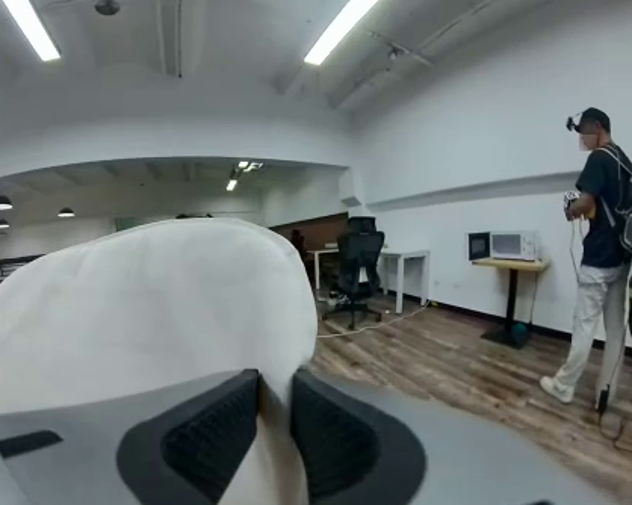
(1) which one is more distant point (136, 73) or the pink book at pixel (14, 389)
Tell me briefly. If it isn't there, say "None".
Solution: None
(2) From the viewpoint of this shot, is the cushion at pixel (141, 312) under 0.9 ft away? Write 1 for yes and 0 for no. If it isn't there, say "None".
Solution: 1
